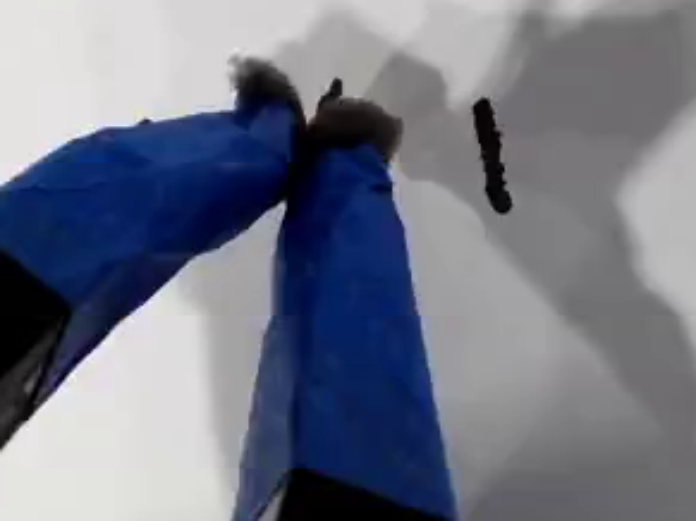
Could you estimate how far the spot at pixel (642, 307) is from the camera?
=> 7.2 in
Pick the farther one: the spot at pixel (670, 285) or the spot at pixel (163, 376).
=> the spot at pixel (163, 376)
How far off is the spot at pixel (180, 77) from whoever took this picture?
=> 8.4 in
Looking at this photo, would you say the spot at pixel (505, 479) is nearer to the camera than the spot at pixel (601, 5)? Answer yes or no.
=> no
Estimate the distance from the camera to the spot at pixel (443, 101).
=> 7.4 in
